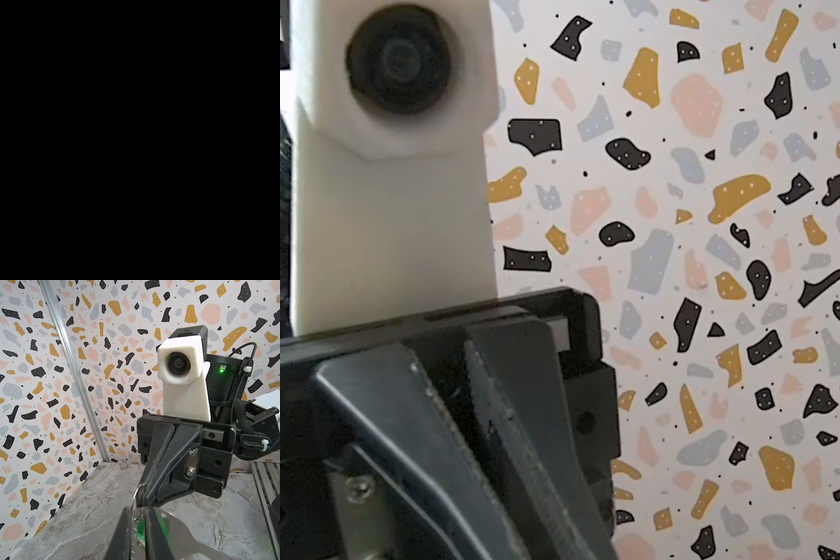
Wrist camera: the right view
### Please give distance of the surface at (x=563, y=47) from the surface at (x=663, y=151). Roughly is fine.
144 millimetres

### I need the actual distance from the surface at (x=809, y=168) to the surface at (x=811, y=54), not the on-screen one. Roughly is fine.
113 millimetres

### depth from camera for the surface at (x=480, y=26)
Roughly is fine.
134 millimetres

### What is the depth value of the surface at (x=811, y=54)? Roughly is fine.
752 millimetres

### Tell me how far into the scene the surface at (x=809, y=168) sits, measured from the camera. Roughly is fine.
764 millimetres

